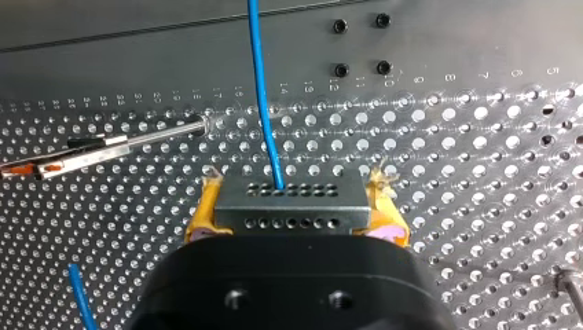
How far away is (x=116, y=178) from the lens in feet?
1.325

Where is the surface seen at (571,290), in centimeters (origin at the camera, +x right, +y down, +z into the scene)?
(18.9, 8.1, 27.7)

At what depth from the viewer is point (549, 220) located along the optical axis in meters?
0.281

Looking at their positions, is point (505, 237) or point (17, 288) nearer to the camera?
point (505, 237)

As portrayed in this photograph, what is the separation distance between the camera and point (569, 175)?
0.270m

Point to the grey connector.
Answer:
[292,206]

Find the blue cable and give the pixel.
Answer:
(263, 105)

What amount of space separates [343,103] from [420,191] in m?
0.087

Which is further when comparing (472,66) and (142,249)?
(142,249)

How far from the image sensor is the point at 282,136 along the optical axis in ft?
1.092

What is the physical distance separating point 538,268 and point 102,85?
389mm

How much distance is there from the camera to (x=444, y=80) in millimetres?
281

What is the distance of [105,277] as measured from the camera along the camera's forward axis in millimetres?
445

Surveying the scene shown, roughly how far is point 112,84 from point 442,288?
1.090ft

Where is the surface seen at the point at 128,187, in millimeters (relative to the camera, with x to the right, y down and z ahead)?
(-157, 17, 402)

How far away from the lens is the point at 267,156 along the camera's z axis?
0.342 metres

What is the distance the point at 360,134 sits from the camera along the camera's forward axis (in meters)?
0.310

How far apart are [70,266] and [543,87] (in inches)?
18.50
